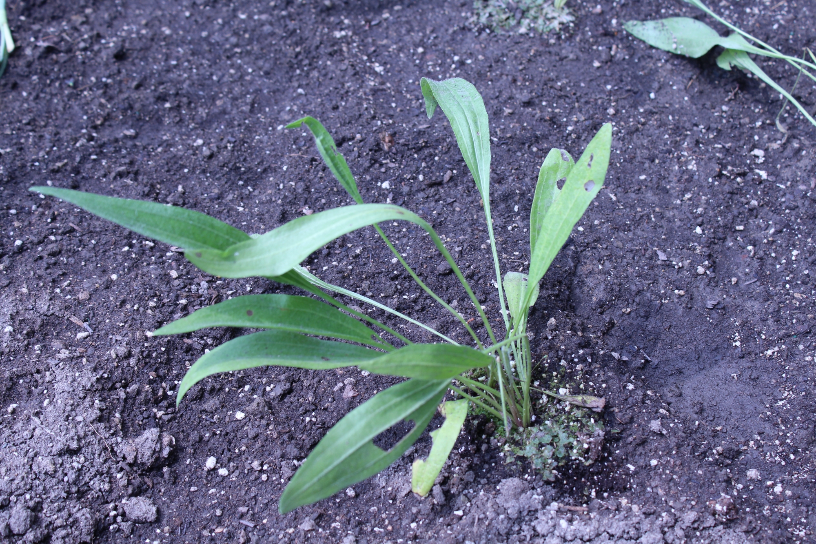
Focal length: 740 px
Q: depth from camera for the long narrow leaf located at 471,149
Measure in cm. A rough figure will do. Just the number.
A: 54
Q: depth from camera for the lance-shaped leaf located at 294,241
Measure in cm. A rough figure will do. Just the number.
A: 41
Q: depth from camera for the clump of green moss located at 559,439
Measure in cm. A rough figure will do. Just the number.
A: 52
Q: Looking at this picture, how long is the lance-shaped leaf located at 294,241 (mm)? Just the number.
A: 123
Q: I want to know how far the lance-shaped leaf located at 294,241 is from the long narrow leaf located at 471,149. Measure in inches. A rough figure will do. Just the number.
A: 7
